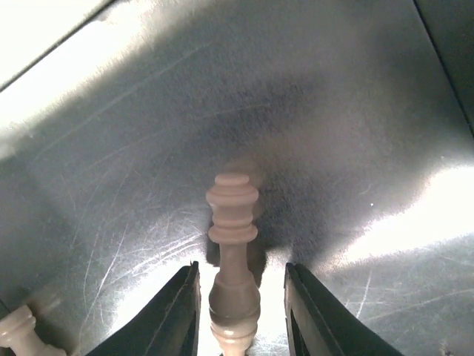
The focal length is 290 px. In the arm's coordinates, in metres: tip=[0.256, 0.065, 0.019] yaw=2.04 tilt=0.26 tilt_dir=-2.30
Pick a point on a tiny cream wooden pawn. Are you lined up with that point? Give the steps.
Tiny cream wooden pawn: pixel (234, 297)
Spot straight below the gripper: (242, 279)
Gap right in the picture ≈ -0.002 m
Gap up in the picture ≈ -0.002 m
Picture right, in the arm's axes = (cos(yaw), sin(yaw)) = (cos(2.04), sin(2.04)) = (-0.452, 0.892)
Picture up, in the arm's axes = (-sin(yaw), cos(yaw)) = (-0.892, -0.452)
Move = gap right × picture right + gap up × picture up = -0.002 × (-0.452, 0.892) + (-0.002) × (-0.892, -0.452) = (0.003, -0.001) m
Target = tip + move = (0.256, 0.065) + (0.003, -0.001) = (0.259, 0.064) m
Distance to move = √(0.003² + (-0.001)²) = 0.003 m
Lined up (within 0.02 m)? 0.003 < 0.02, so yes
